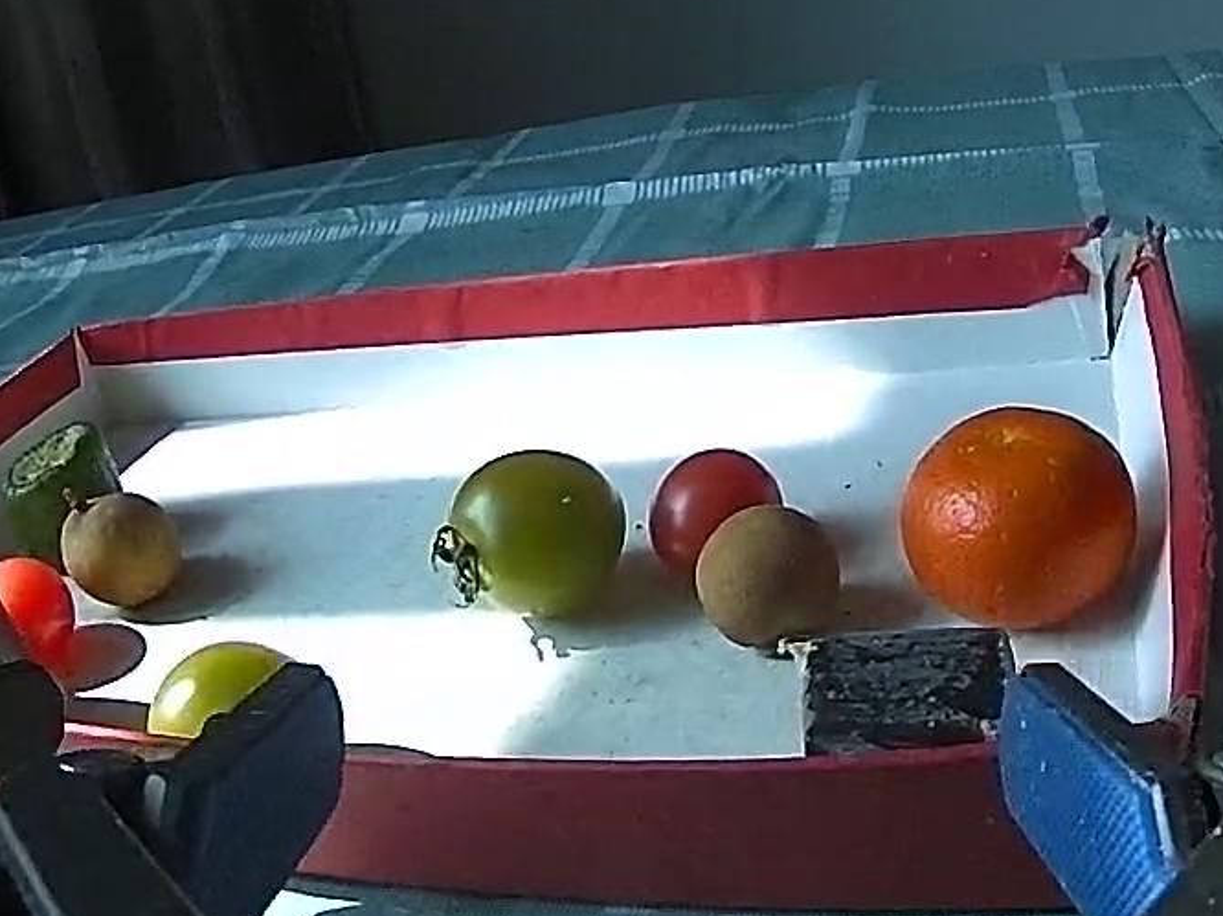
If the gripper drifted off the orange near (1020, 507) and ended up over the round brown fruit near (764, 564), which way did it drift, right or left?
left
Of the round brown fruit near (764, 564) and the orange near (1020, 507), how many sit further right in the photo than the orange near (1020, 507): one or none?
none
